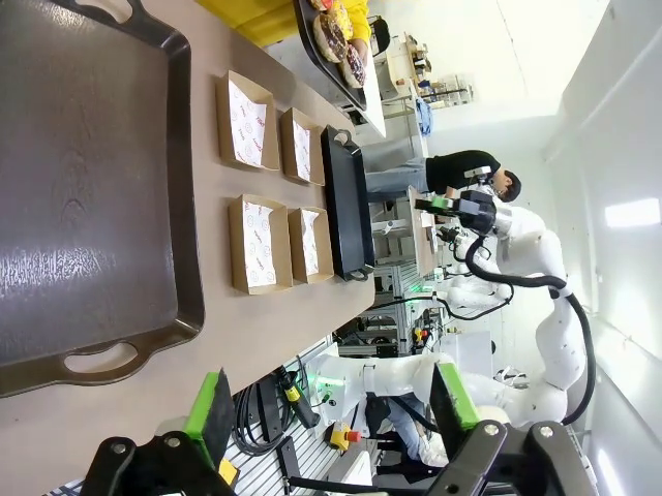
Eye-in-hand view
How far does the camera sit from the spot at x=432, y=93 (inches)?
About 171.0 inches from the camera.

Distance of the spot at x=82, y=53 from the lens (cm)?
Roughly 28.9 centimeters from the viewpoint.

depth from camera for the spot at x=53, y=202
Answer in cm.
Looks like 26.9 centimeters.

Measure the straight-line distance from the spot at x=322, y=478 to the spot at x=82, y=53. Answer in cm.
roughly 117.1 centimeters

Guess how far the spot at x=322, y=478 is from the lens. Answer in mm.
Depth: 1002 millimeters.

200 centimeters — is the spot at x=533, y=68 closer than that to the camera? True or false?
False

